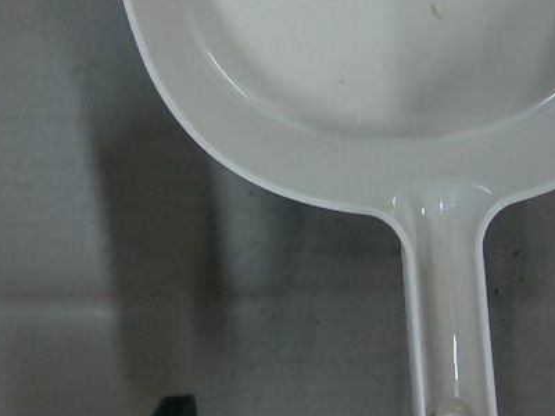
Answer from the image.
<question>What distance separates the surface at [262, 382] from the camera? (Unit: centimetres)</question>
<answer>34</answer>
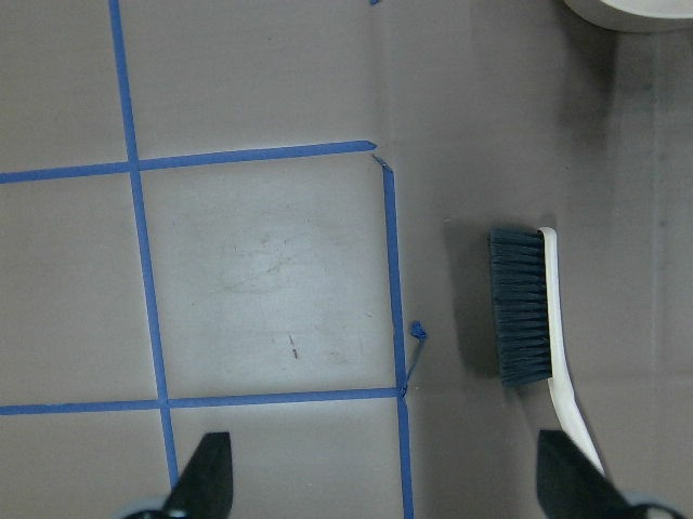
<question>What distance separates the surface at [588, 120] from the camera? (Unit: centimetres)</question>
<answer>45</answer>
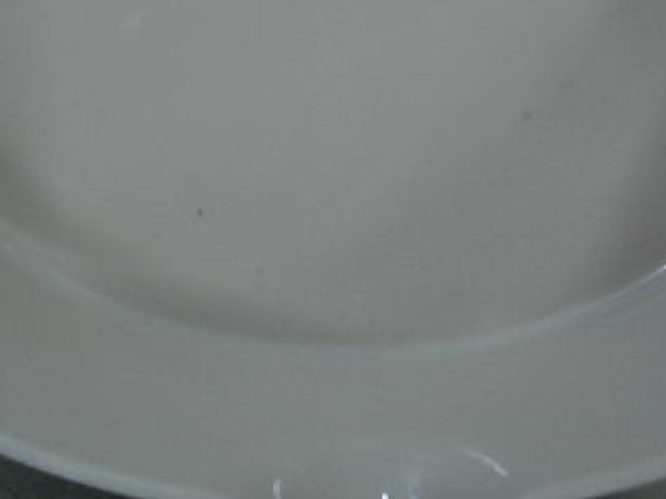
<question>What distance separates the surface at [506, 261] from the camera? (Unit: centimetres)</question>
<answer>20</answer>
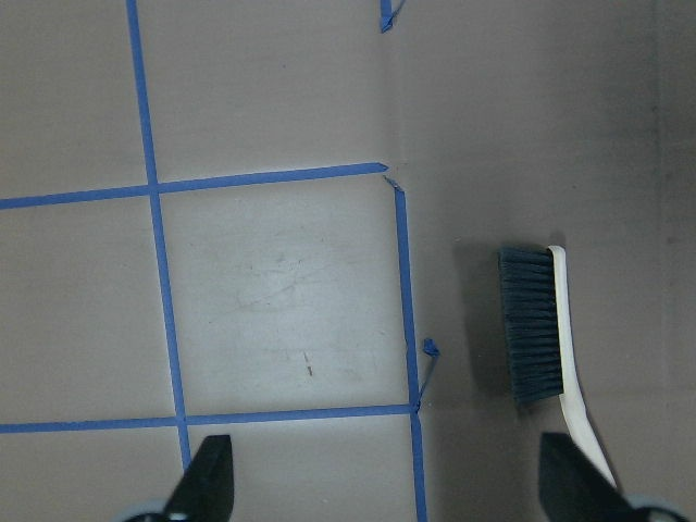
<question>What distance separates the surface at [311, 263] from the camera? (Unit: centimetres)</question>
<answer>49</answer>
